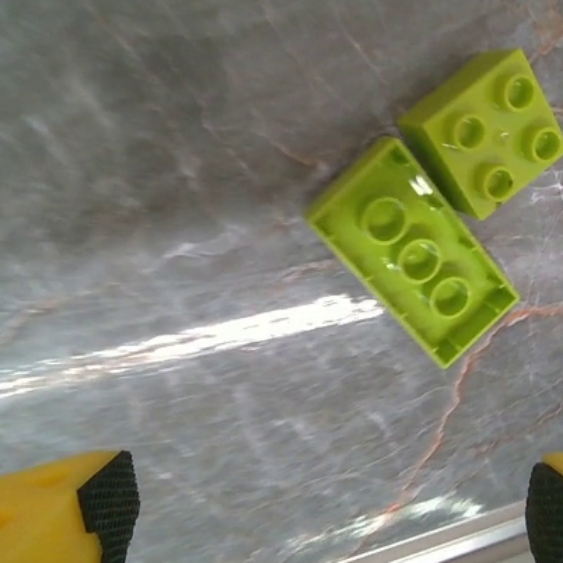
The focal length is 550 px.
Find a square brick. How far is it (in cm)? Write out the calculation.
Location: (486, 133)
Edges: (432, 176), (541, 88)
Size in the image = sqrt((541 - 432)^2 + (176 - 88)^2) = 140 px
True size: about 3.4 cm
Distance from the camera = focal length * true size / size in the image = 550 * 3.4 / 140 = 13.4 cm
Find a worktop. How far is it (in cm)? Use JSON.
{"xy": [95, 147], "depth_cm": 13.4}
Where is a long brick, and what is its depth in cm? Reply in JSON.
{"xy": [415, 249], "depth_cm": 15.6}
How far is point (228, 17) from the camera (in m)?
0.133
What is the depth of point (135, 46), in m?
0.129
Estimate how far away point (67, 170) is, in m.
0.134
